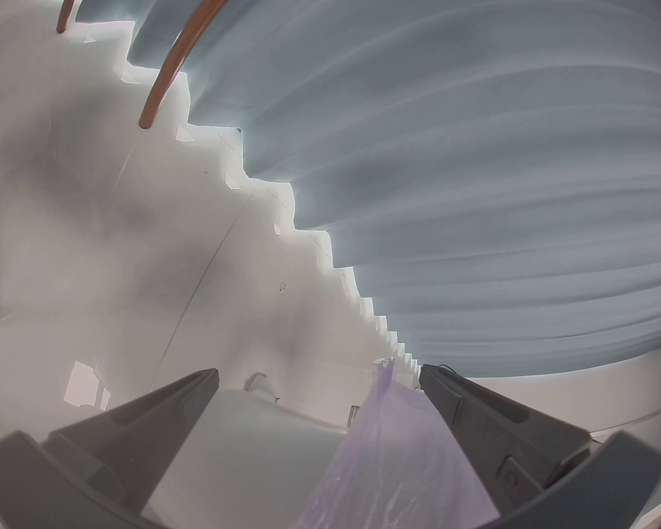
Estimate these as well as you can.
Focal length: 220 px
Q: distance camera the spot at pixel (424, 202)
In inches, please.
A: Around 18.7 inches.
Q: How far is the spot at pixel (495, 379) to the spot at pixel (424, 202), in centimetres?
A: Around 193.3 centimetres.
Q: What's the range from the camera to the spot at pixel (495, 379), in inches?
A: Around 58.1 inches.
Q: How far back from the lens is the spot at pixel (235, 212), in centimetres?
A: Around 52.8 centimetres.
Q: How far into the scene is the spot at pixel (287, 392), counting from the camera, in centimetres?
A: Around 57.7 centimetres.
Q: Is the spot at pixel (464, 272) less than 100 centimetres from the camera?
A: Yes.
